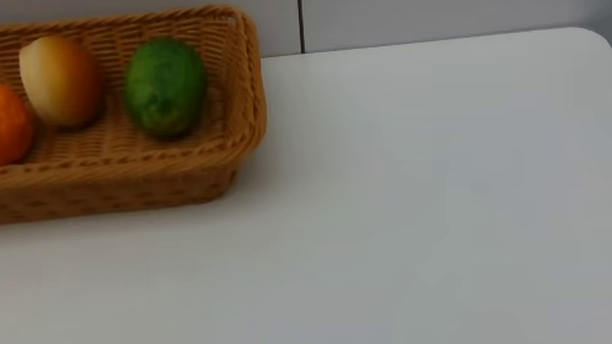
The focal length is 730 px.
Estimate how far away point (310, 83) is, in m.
0.59
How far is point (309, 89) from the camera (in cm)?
58.8
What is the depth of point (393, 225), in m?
0.48
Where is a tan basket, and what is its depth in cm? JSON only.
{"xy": [99, 168], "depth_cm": 44.4}
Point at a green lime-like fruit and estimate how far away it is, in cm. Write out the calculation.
Location: (166, 71)
Edges: (166, 38), (166, 137)
Apparent size = 137 - 38 = 99 px
Real size ≈ 6.6 cm
Distance from the camera = focal length × real size / apparent size = 730 × 6.6 / 99 = 48.7 cm
